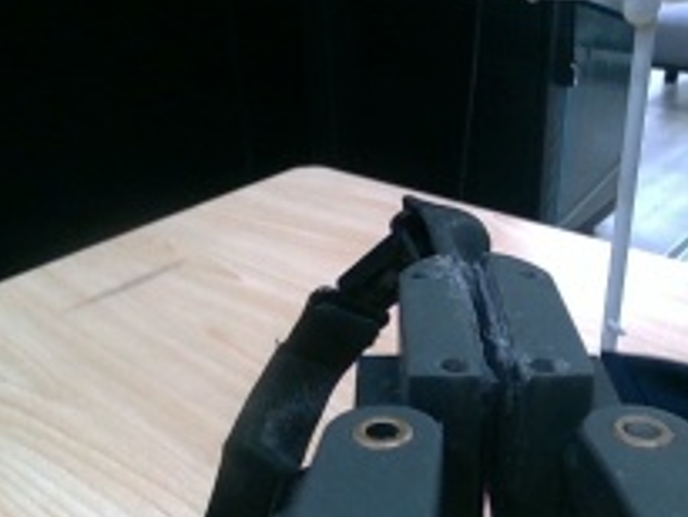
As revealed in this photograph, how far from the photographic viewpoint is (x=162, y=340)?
1.398 feet

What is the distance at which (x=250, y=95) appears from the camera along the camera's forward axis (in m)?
1.398

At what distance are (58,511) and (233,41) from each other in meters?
1.147

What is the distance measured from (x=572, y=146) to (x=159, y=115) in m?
0.976

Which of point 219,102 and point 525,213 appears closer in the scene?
point 219,102

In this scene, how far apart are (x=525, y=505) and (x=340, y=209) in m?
0.514

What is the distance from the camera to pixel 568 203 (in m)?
1.805

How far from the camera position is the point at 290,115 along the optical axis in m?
1.478

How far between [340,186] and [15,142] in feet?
2.182

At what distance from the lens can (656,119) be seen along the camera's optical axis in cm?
306.5

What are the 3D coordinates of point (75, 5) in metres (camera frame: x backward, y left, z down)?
(-1.113, 0.388, -0.369)

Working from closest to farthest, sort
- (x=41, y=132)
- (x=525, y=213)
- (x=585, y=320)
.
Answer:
1. (x=585, y=320)
2. (x=41, y=132)
3. (x=525, y=213)

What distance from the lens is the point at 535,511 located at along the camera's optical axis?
3.12 inches

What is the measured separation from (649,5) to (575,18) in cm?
140.9

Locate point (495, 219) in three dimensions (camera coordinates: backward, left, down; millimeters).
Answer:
(-550, -116, -29)

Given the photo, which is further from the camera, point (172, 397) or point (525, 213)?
point (525, 213)

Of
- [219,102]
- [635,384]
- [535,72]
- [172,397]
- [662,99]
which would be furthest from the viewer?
[662,99]

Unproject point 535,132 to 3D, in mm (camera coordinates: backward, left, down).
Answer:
(-1522, -407, -266)

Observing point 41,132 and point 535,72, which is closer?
point 41,132

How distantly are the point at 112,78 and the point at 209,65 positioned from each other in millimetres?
192

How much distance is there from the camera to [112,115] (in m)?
1.205

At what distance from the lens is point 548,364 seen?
0.256 ft

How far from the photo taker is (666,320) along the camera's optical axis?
0.408 metres
